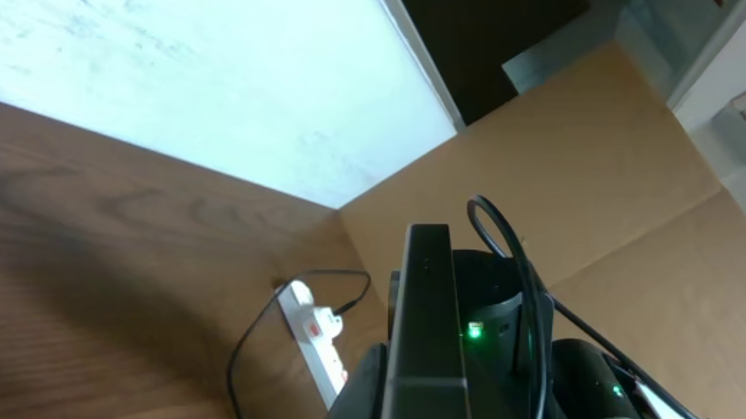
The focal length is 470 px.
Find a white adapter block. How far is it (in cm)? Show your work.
Pixel: (316, 326)
Edge pixels: (301, 349), (341, 330)
Apparent size = sqrt((341 - 301)^2 + (349 - 330)^2) = 44 px
True size ≈ 6.3 cm
Distance from the camera = focal length * true size / apparent size = 470 * 6.3 / 44 = 67.3 cm
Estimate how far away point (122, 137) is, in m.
0.561
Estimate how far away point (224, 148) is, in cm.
68.9
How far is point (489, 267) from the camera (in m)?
0.252
